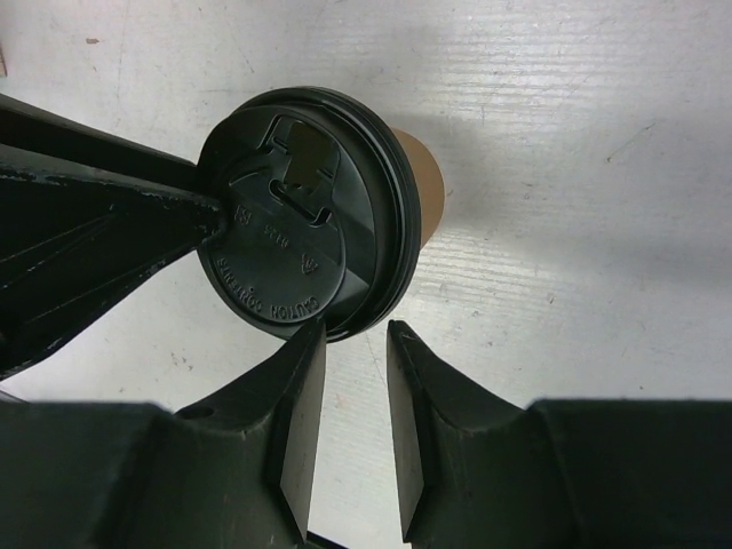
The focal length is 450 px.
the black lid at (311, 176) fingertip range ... 0.05 meters.
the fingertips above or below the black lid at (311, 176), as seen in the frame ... Below.
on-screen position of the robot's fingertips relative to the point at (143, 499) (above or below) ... Above.
